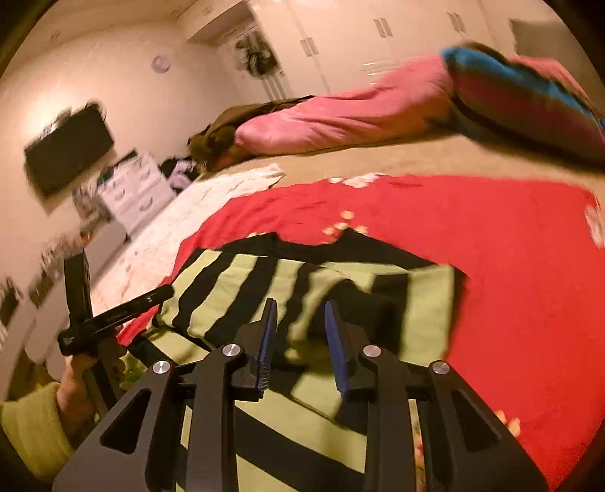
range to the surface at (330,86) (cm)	200.6
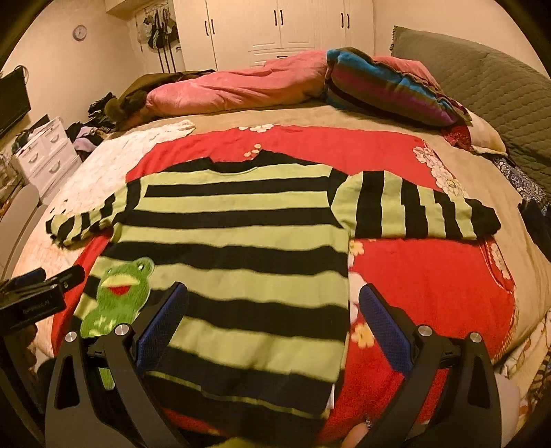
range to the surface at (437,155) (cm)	45.3
